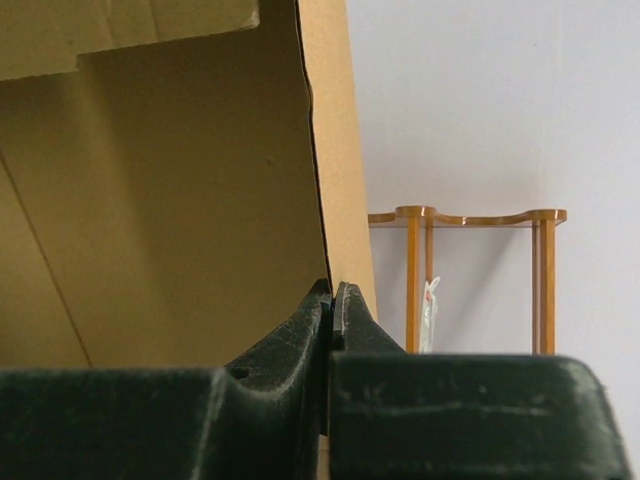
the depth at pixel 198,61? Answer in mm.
183 millimeters from the camera.
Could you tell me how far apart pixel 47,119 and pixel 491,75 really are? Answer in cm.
Approximately 44.8 centimeters.
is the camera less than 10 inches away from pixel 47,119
yes
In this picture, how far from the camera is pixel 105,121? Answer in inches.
Maybe 8.2 inches.
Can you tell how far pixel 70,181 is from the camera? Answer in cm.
Depth: 21.8 centimeters.
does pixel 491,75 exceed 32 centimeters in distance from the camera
yes
